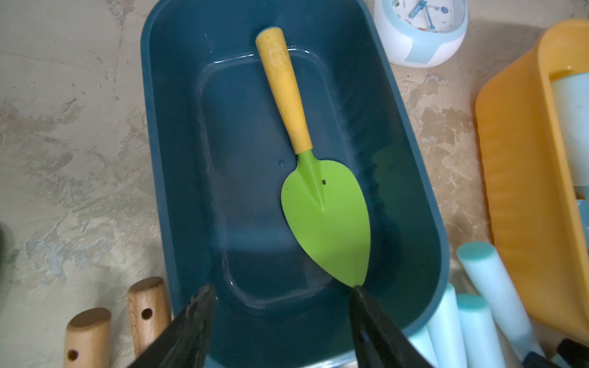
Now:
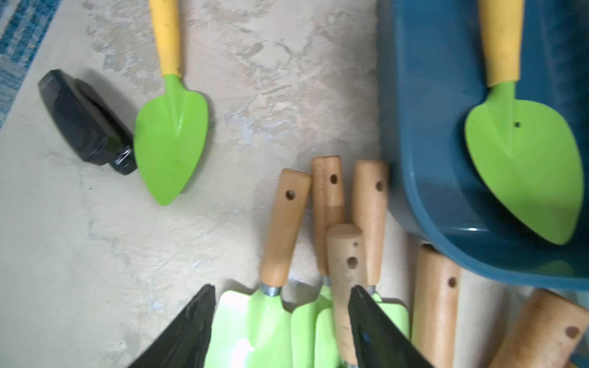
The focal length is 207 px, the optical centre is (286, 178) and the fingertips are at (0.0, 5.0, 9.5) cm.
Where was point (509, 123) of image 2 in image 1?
[316, 182]
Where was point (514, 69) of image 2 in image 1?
[306, 141]
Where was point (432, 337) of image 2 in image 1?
out of view
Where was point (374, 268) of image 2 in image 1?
out of view
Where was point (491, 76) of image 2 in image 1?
[294, 146]
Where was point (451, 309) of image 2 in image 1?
out of view
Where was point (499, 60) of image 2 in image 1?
[292, 135]
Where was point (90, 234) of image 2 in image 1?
out of view
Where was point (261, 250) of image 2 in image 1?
out of view
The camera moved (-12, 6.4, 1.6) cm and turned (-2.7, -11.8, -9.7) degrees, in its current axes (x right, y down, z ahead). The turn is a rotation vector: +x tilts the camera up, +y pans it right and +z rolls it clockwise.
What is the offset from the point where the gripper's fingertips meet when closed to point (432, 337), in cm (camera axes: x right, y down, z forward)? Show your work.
Same point in image 1: out of view, so can't triangulate
Depth ≈ 13.2 cm
Right of the camera ≈ 9.3 cm
Down from the camera ≈ 9.5 cm
From the fingertips = (right, down, depth) − fingertips = (9.3, 9.5, 13.2) − (0.0, 5.0, 9.5) = (9.3, 4.5, 3.7) cm
Would the fingertips close on that exact spot? no
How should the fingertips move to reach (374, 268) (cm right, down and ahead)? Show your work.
Same point in image 1: out of view, so can't triangulate
Depth ≈ 14.0 cm
Right of the camera ≈ 5.9 cm
Down from the camera ≈ 5.7 cm
From the fingertips = (right, down, depth) − fingertips = (5.9, 5.7, 14.0) − (0.0, 5.0, 9.5) = (5.9, 0.7, 4.5) cm
Would the fingertips close on that exact spot? no
